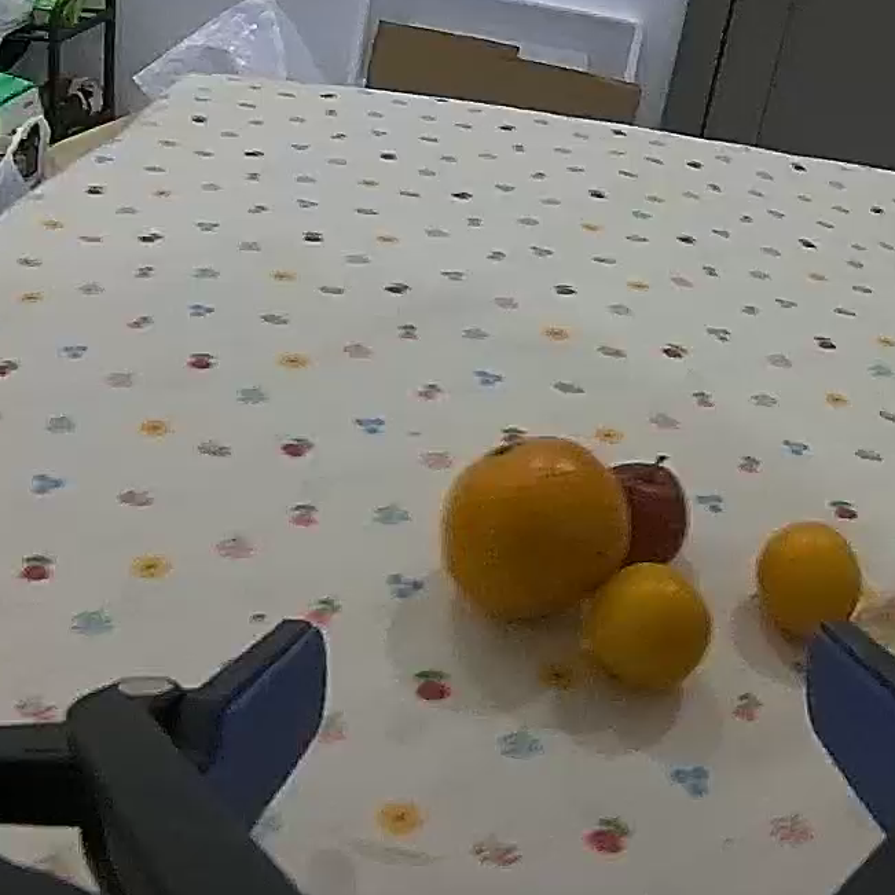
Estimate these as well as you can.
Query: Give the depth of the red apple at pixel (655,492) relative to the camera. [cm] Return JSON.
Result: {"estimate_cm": 22.9}
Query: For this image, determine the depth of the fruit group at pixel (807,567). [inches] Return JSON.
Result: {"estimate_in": 8.6}
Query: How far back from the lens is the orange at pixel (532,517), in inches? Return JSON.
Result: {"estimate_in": 7.8}
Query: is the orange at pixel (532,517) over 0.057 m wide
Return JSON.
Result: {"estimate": false}
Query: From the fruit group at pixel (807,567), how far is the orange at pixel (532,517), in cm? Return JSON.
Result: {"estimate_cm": 6.4}
